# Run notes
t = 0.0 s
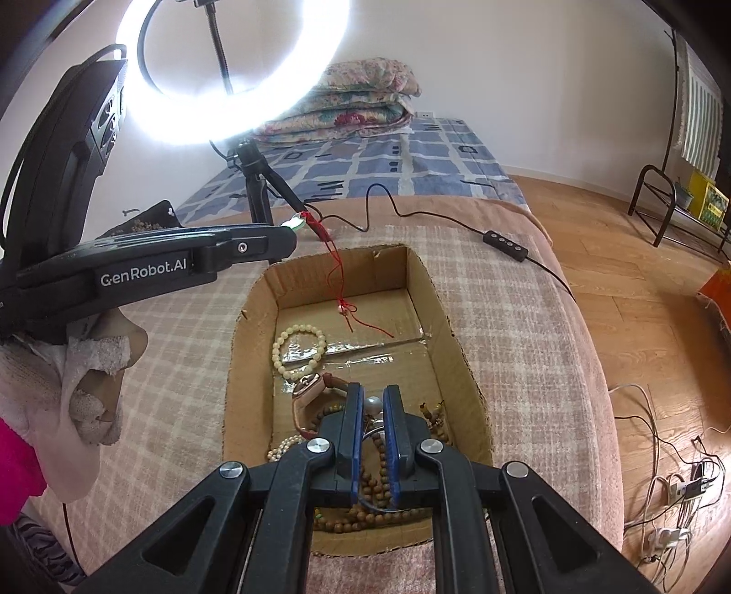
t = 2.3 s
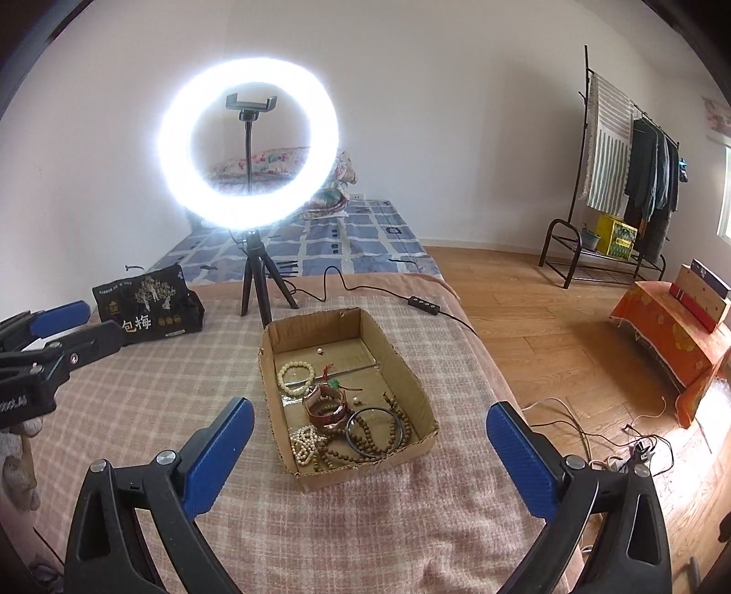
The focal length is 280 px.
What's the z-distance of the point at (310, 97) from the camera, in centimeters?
29 cm
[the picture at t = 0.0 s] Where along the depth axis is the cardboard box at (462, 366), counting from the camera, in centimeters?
19 cm
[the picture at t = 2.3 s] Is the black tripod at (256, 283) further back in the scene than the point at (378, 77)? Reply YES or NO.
NO
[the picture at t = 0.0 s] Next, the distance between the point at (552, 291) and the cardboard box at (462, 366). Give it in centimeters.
20 cm
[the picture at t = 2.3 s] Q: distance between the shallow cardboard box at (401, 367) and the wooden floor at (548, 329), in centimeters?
107 cm
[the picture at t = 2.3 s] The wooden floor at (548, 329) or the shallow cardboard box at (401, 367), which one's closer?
the shallow cardboard box
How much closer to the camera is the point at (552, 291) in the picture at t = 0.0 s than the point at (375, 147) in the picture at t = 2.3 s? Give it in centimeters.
114 cm
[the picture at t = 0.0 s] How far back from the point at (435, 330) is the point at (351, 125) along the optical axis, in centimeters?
63 cm
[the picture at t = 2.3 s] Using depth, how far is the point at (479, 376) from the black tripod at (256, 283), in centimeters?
40 cm
